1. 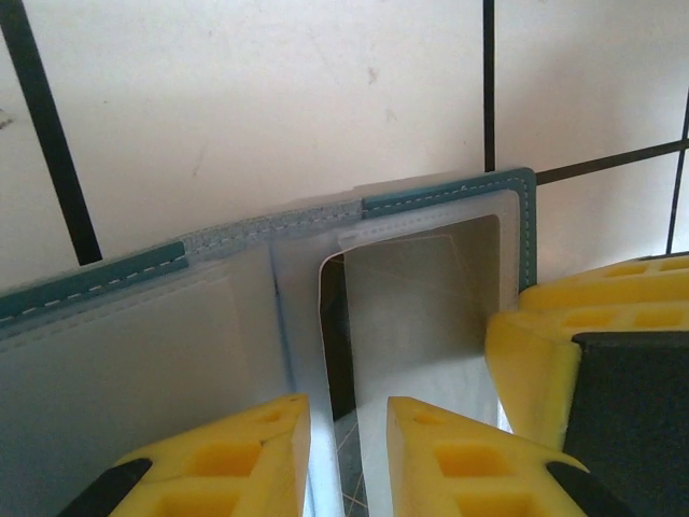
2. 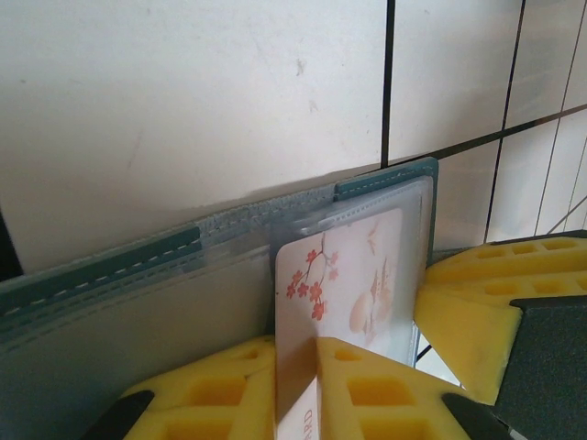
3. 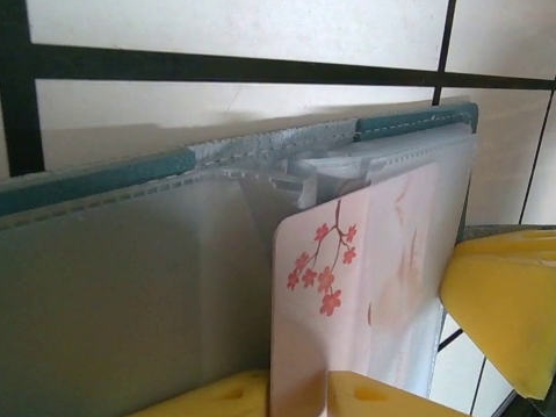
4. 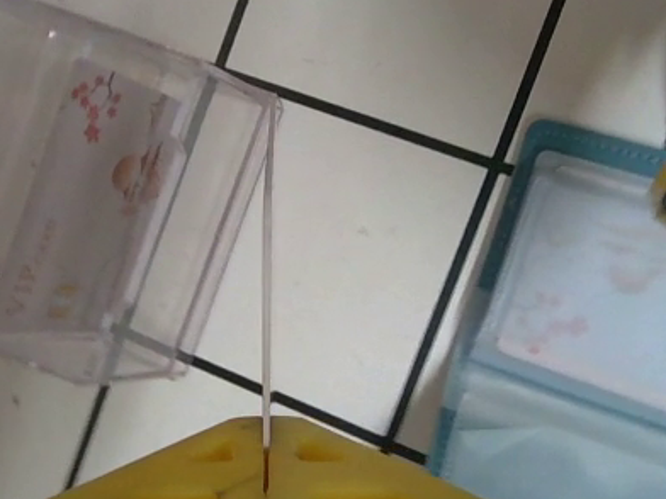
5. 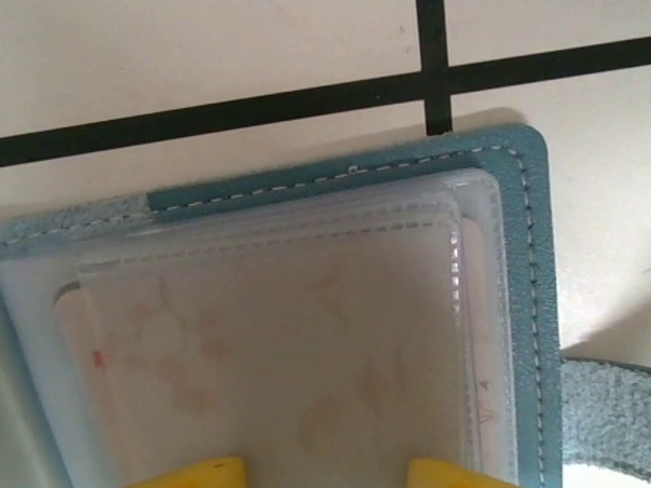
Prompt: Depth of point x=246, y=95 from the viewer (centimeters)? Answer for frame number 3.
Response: ~7.7 cm.

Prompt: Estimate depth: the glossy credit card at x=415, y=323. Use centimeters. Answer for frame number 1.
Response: ~11.3 cm.

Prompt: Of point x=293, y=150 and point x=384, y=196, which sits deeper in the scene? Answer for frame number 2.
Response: Point x=384, y=196.

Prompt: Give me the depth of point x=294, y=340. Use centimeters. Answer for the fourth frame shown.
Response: ~23.4 cm.

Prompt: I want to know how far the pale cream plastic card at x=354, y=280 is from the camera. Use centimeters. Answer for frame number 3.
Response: ~8.9 cm.

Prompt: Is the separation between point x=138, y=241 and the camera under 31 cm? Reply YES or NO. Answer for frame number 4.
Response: YES.

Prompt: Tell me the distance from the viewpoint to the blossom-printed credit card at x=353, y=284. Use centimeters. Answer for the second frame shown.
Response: ~10.6 cm.

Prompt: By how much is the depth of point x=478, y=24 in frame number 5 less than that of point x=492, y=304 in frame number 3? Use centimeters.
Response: 3.7 cm.

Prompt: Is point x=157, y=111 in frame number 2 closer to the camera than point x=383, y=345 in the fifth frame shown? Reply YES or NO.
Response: YES.

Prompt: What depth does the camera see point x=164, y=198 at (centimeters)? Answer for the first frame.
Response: ~8.2 cm.

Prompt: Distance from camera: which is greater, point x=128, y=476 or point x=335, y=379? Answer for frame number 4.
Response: Point x=335, y=379.

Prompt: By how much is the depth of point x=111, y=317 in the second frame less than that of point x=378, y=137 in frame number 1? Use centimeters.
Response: 3.1 cm.

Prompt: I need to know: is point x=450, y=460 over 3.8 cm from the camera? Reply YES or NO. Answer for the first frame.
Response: YES.

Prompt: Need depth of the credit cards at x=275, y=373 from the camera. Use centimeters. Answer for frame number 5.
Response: ~8.7 cm.

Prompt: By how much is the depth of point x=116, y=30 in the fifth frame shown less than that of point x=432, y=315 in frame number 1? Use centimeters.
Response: 4.0 cm.

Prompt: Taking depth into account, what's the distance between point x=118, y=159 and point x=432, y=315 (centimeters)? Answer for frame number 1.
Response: ~8.2 cm.

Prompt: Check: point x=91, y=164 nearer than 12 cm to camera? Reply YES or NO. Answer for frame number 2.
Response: YES.

